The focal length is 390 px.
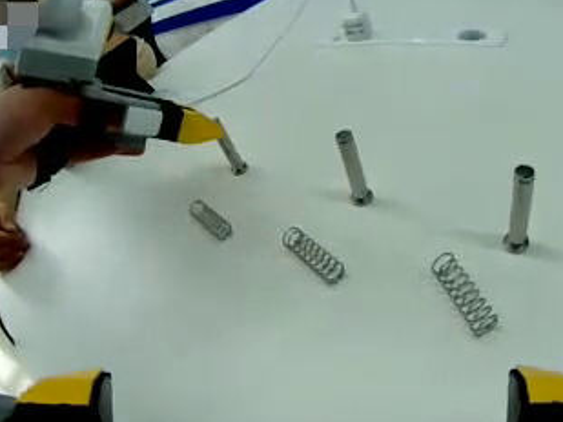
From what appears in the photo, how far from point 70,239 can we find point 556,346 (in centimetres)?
46.1

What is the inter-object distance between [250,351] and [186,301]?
7.2 centimetres

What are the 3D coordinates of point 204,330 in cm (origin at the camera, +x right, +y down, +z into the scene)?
(-5.2, 7.9, 24.3)

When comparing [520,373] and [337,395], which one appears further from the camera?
[337,395]

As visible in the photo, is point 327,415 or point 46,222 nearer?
point 327,415

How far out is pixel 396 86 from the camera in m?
0.386

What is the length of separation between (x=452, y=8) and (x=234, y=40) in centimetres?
45.4

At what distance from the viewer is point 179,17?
3235 millimetres

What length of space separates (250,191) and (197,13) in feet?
10.971

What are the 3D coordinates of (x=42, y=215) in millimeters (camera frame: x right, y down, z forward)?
(-351, 10, 485)

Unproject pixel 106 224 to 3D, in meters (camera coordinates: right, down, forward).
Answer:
(-0.193, 0.016, 0.391)

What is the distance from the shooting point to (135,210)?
38.8 cm

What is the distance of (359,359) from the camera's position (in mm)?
192

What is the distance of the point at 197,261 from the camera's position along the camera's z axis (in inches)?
11.64

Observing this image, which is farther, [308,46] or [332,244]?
[308,46]

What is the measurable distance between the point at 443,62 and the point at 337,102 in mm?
138

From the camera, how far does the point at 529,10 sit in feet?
1.462

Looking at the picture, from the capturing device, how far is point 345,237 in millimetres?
260

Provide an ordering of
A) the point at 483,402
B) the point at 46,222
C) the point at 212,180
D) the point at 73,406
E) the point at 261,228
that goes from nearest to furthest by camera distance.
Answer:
1. the point at 73,406
2. the point at 483,402
3. the point at 261,228
4. the point at 212,180
5. the point at 46,222

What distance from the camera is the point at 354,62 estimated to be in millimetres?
466

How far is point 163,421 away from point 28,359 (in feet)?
0.590

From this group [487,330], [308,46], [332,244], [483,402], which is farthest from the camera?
[308,46]

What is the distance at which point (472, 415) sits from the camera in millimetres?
146
